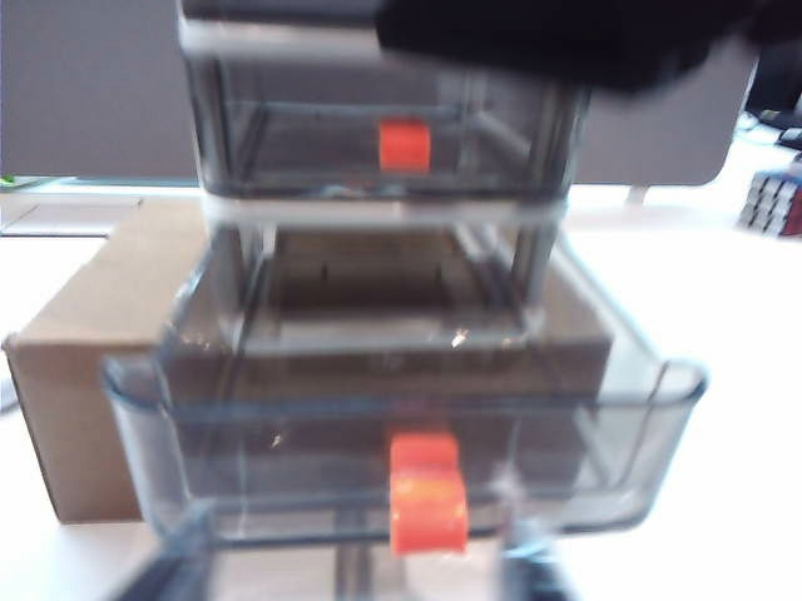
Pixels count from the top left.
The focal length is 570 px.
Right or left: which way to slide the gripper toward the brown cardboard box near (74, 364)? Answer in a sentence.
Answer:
I'm going with left.
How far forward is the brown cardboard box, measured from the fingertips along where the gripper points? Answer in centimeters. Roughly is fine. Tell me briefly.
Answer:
11 cm.
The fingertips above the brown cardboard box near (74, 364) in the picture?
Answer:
No.
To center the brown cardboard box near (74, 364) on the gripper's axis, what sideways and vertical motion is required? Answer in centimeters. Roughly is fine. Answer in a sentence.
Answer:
Shift 12 cm to the left and 4 cm down.
